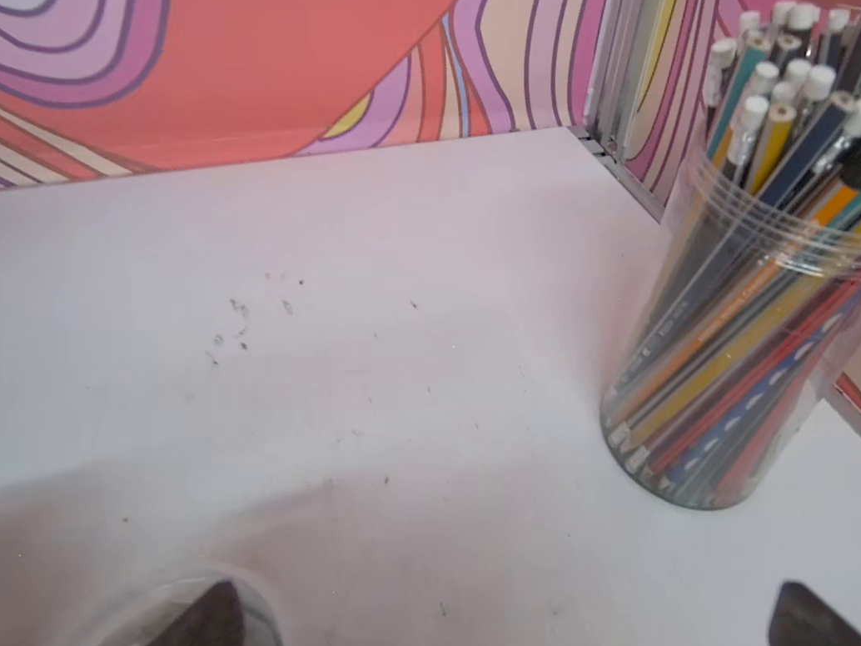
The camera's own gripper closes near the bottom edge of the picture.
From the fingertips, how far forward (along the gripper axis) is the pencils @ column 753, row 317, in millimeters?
116 mm.
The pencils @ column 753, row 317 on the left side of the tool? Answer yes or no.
No.
